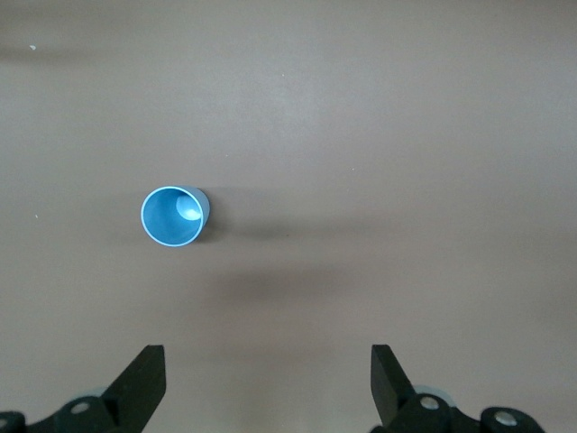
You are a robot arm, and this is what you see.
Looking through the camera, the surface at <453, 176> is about 55.3 centimeters away.
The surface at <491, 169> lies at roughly 55.2 centimeters from the camera.
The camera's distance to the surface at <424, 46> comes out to 50.7 centimeters.
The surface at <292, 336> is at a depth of 60.7 centimeters.
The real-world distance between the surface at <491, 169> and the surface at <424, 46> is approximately 21.8 centimeters.
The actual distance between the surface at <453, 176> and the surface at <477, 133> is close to 7.2 centimeters.
